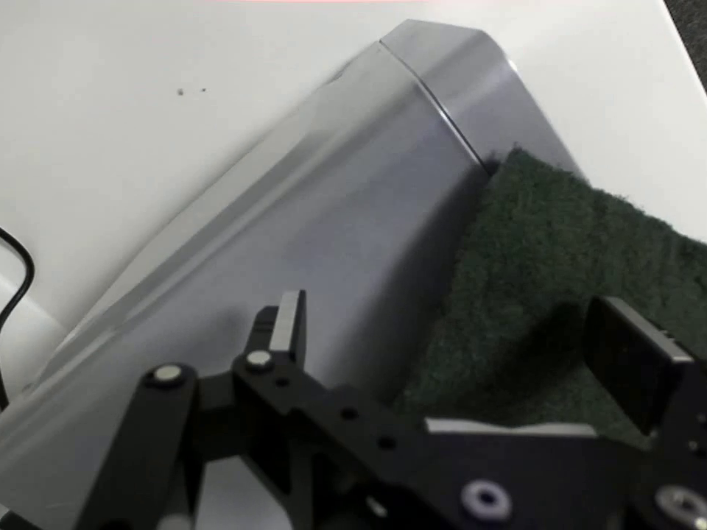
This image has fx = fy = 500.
estimated depth of the spot at pixel (86, 174) ... 0.415 m
estimated depth of the spot at pixel (81, 228) ... 0.438 m
estimated depth of the spot at pixel (142, 439) ... 0.090 m
estimated depth of the spot at pixel (579, 280) ... 0.164 m
